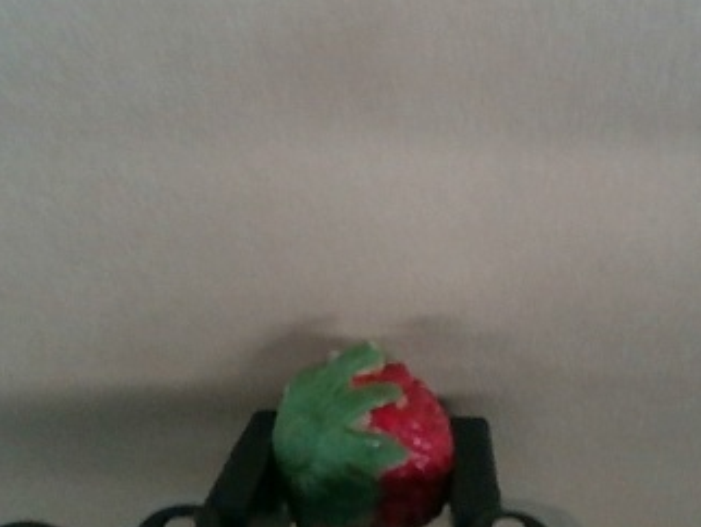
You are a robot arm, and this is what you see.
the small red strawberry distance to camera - 14 centimetres.
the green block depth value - Not found.
